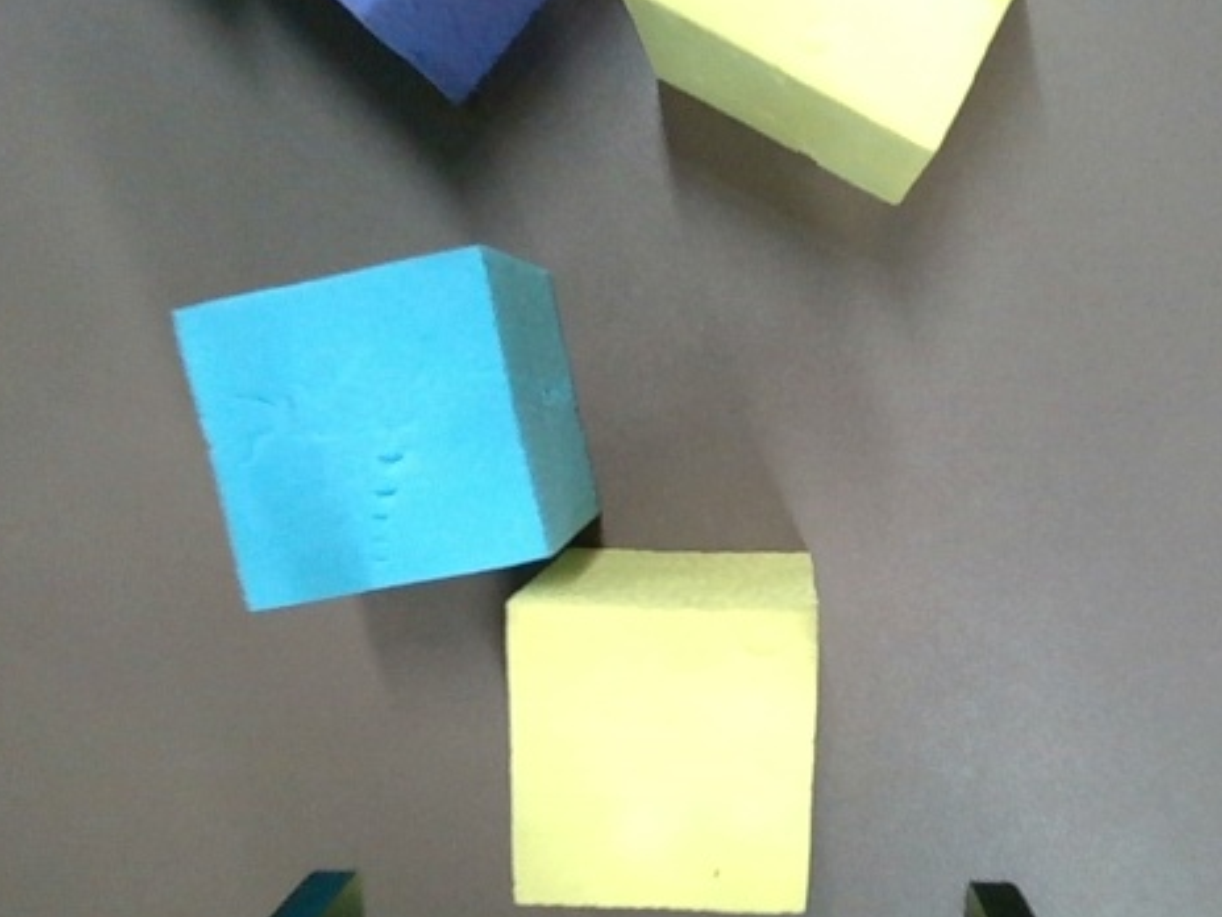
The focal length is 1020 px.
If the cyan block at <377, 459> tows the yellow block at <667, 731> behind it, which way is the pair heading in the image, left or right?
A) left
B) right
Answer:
A
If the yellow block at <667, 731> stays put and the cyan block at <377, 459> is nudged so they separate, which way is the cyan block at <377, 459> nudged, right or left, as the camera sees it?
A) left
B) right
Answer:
A
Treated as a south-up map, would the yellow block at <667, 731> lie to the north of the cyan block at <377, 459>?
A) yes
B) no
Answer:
A
